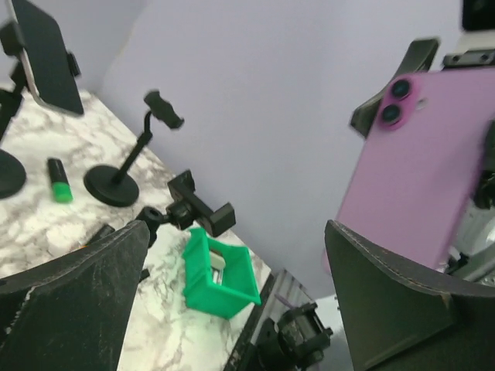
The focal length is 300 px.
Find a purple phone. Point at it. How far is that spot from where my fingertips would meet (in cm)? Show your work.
Where the fingertips would meet: at (236, 227), depth ≈ 14.9 cm
Purple phone: at (414, 179), depth ≈ 17.9 cm
Ahead = object depth - fingertip depth = 17.9 - 14.9 = 3.0 cm
Right of the fingertips ≈ 10.5 cm
Down from the fingertips ≈ -2.5 cm
Total distance = √(ahead² + right² + down²) = √(3.0² + 10.5² + (-2.5)²) = 11.2 cm
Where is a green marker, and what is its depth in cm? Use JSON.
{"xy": [60, 188], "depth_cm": 51.6}
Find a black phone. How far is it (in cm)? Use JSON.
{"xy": [52, 86], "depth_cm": 35.5}
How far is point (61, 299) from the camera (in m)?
0.081
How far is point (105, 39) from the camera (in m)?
0.769
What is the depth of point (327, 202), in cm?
76.9
